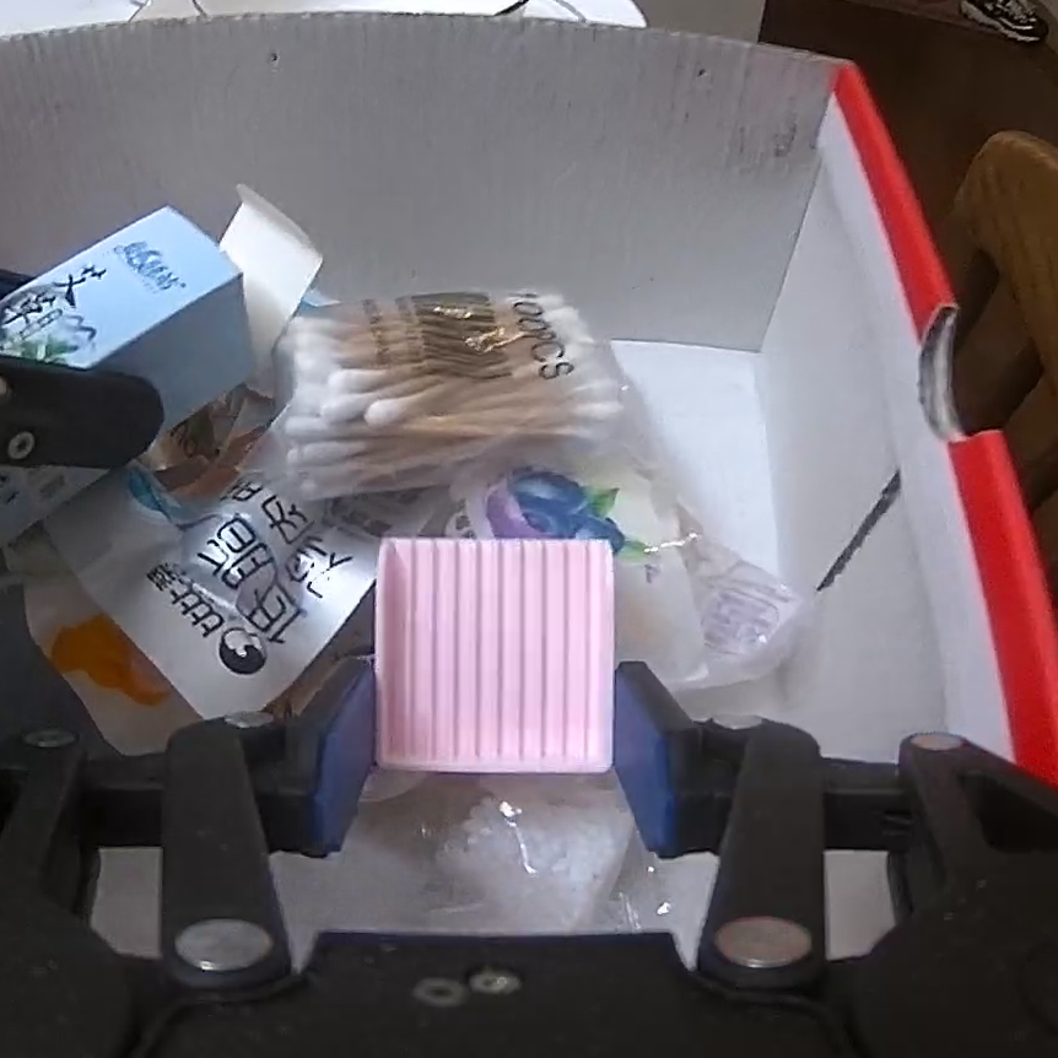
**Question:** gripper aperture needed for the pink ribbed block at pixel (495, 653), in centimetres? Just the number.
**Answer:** 4.0

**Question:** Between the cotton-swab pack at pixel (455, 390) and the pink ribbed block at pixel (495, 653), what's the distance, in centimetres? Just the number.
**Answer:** 5.6

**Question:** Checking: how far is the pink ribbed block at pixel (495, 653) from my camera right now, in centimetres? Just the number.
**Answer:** 15.1

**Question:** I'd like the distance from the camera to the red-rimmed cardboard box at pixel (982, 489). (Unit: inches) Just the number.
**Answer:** 5.1

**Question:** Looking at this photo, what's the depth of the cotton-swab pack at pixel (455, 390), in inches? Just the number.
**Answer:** 7.2

